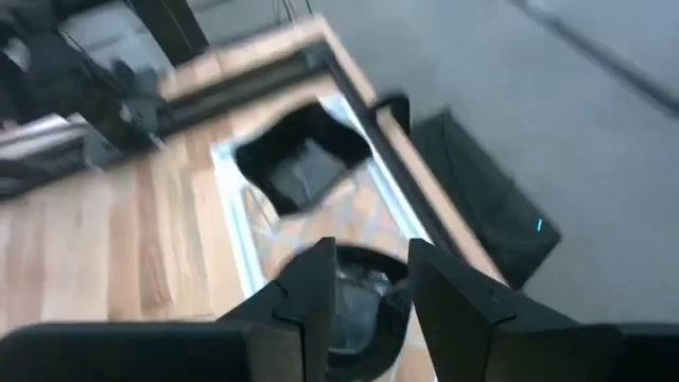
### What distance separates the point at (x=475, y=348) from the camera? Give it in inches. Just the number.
2.6

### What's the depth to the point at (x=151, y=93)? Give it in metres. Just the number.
0.590

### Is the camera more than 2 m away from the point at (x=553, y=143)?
No

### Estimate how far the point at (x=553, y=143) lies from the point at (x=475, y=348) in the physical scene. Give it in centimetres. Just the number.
140.4

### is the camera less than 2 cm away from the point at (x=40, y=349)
No

